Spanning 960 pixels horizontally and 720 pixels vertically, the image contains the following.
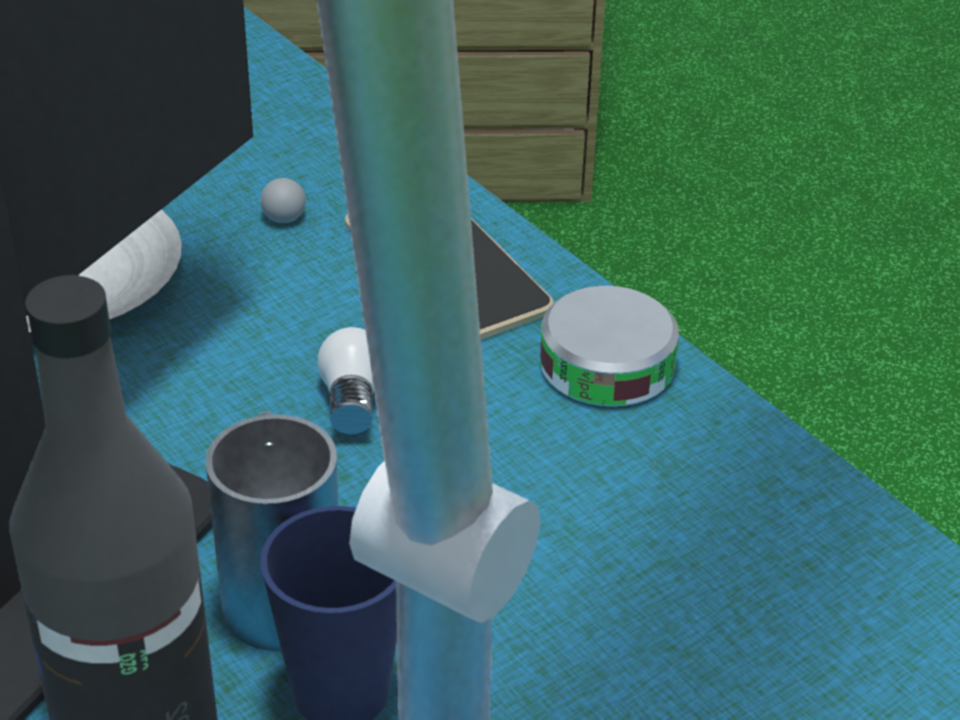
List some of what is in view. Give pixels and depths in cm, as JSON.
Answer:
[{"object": "cup", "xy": [330, 641], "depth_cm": 84.1}, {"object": "bottle", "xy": [105, 536], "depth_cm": 71.4}]

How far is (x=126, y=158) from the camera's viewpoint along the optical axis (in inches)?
37.43

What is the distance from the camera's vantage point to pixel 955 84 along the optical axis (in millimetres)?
2821

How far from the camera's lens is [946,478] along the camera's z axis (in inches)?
83.30

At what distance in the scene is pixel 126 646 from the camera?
2.449 ft

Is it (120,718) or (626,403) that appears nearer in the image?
(120,718)

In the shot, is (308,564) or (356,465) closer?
(308,564)

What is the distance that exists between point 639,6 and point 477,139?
0.671 meters

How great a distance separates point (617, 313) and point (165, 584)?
1.453ft

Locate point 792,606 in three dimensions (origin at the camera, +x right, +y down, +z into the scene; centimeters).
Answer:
(17.0, 13.4, 96.6)

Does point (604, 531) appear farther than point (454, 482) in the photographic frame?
Yes

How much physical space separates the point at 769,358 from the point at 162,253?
1.251 m

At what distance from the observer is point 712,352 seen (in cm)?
229.1

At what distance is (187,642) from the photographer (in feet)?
2.532

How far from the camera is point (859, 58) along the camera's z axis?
287.9 centimetres

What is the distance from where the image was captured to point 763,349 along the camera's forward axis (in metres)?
2.297

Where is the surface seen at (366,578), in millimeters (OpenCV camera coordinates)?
(-57, 110, 897)

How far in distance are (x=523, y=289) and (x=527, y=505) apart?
46.5 centimetres
